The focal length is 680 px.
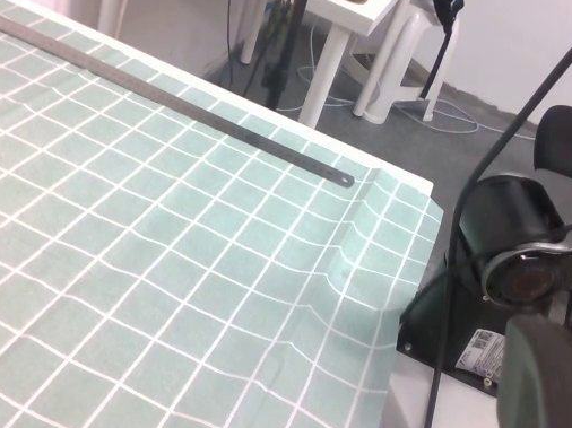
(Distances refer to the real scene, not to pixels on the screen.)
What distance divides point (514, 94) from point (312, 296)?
96.26 inches

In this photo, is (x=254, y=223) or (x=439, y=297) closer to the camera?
(x=439, y=297)

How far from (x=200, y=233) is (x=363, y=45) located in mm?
2147

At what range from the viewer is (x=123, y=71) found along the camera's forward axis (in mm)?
745

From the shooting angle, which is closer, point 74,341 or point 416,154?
point 74,341

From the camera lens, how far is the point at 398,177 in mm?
724

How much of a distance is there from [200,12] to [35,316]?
1.46 metres

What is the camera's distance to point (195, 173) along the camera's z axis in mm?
633

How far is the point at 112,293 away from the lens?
0.49 metres

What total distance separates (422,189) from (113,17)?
2.770 feet

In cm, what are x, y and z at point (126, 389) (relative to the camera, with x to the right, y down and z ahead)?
(-9.9, 10.9, 42.8)

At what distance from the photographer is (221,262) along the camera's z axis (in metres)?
0.55

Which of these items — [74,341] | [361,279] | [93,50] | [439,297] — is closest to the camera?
[74,341]

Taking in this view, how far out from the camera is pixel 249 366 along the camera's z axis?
47.5 cm

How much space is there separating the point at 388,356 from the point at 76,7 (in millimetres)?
975

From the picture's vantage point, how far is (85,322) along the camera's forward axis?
0.46m

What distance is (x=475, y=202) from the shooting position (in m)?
0.48

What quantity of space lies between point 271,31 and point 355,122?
1.386 ft

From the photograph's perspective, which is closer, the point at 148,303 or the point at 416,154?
the point at 148,303

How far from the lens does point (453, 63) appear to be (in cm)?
279.7

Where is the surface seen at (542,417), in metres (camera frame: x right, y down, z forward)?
(0.031, 0.025, 0.083)

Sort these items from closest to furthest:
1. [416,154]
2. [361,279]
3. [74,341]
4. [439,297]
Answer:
[74,341] < [439,297] < [361,279] < [416,154]

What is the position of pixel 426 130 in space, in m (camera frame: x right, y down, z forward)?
(0.518, -0.308, 2.509)
